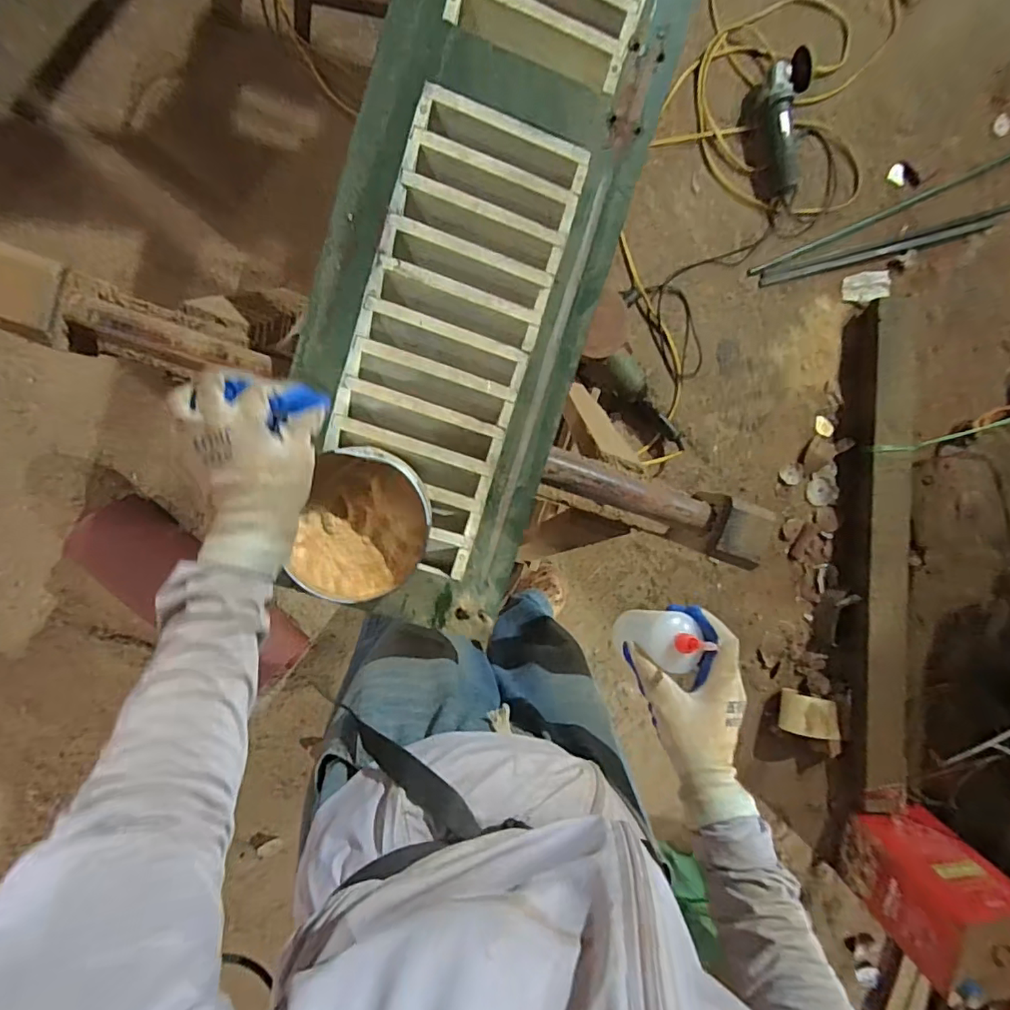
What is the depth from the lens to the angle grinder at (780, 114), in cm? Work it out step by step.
Edge pixels: (802, 44), (782, 200)
Physical span across the line of sight ≈ 37.3 cm
Span in pixels = √((802 − 782)² + (200 − 44)²) = 157 px
Focal length ≈ 520 px
Depth = focal length × physical span / span in pixels = 520 × 37.3 / 157 = 123.5 cm
